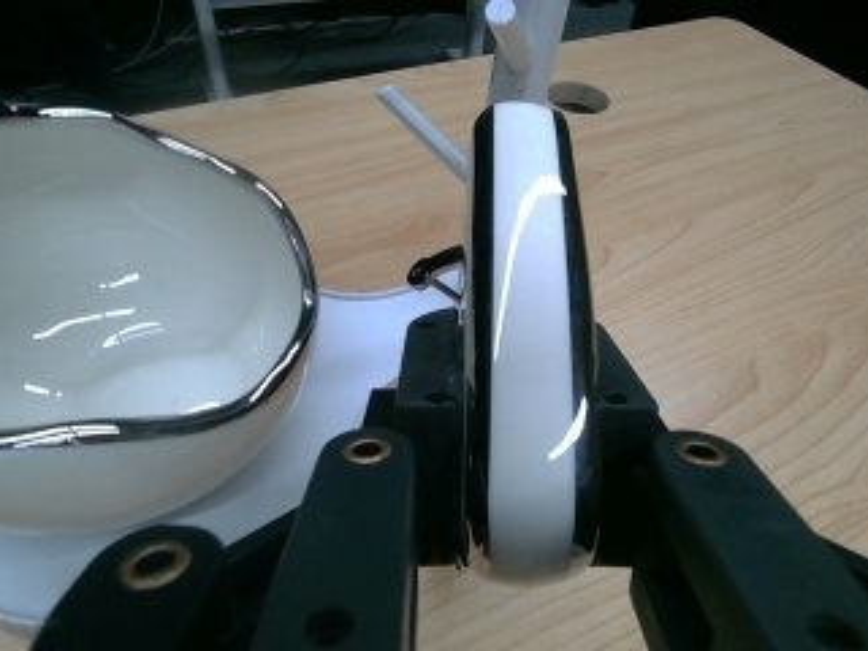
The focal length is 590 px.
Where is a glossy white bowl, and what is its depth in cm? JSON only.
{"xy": [93, 291], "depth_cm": 22.1}
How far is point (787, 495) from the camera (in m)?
0.242
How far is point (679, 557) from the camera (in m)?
0.063
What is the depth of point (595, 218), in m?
0.355
